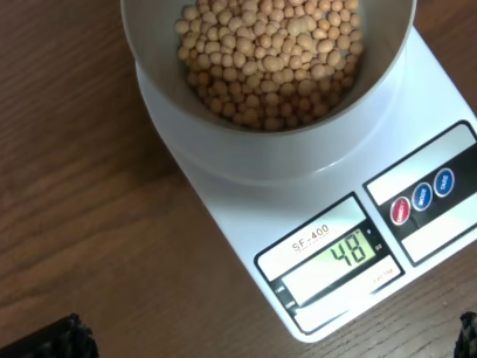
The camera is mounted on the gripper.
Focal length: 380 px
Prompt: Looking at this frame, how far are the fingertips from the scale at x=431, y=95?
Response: The Euclidean distance from the gripper fingertips to the scale at x=431, y=95 is 172 millimeters.

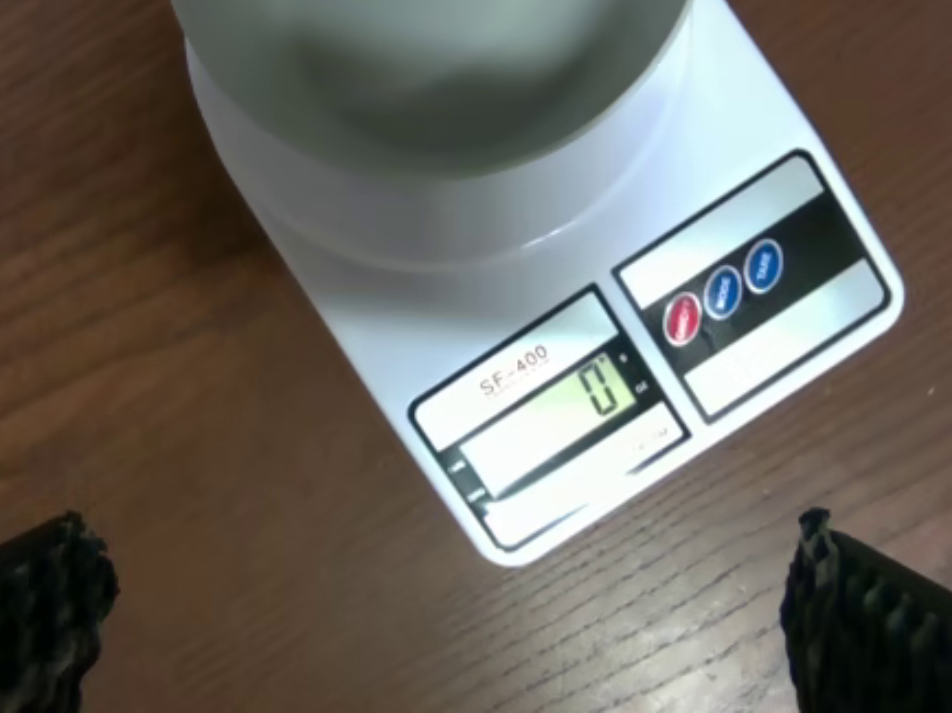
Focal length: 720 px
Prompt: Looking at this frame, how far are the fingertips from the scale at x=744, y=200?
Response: The Euclidean distance from the gripper fingertips to the scale at x=744, y=200 is 158 millimeters.

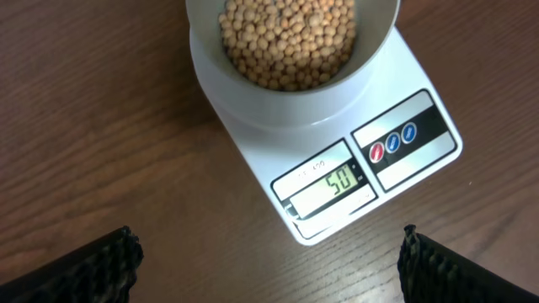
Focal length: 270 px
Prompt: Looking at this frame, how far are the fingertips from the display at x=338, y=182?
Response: The Euclidean distance from the gripper fingertips to the display at x=338, y=182 is 128 millimeters.

